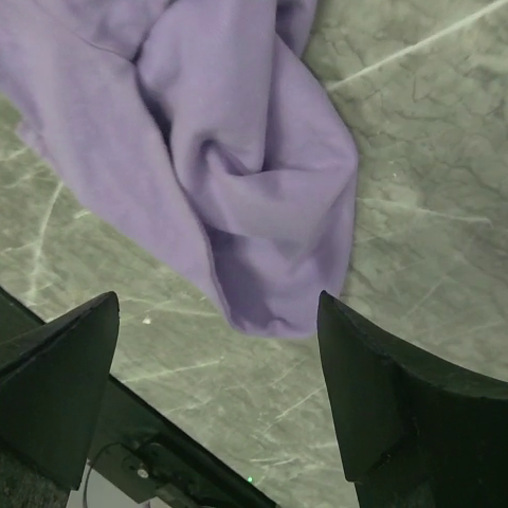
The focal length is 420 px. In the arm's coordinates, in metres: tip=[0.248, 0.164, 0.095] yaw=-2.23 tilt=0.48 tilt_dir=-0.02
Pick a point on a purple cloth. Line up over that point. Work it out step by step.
Purple cloth: pixel (178, 113)
Going straight down, the gripper lands at: (256, 234)
Error right in the picture ≈ -0.030 m
Error up in the picture ≈ 0.057 m
Picture right, in the arm's axes = (cos(yaw), sin(yaw)) = (cos(-2.23), sin(-2.23)) = (-0.612, -0.790)
Picture up, in the arm's axes = (-sin(yaw), cos(yaw)) = (0.790, -0.612)
Move = error right × picture right + error up × picture up = -0.030 × (-0.612, -0.790) + 0.057 × (0.790, -0.612) = (0.063, -0.011) m
New position = tip + move = (0.248, 0.164) + (0.063, -0.011) = (0.311, 0.153) m
Distance to move = √(0.063² + (-0.011)²) = 0.064 m
Lined up already (within 0.02 m)? 0.064 ≥ 0.02, so no
